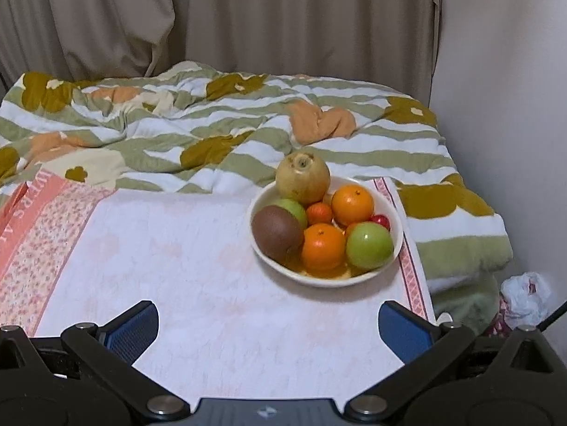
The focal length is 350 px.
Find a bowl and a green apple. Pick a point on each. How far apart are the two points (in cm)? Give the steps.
Bowl: at (383, 207), depth ≈ 45.7 cm
Green apple: at (370, 247), depth ≈ 36.0 cm
Offset across the image ≈ 6.8 cm
Depth offset = 45.7 - 36.0 = 9.7 cm
Total distance = √(offset across the image² + depth offset²) = √(6.8² + 9.7²) = 11.8 cm
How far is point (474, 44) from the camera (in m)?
0.890
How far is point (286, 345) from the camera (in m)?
0.345
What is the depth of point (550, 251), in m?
0.622
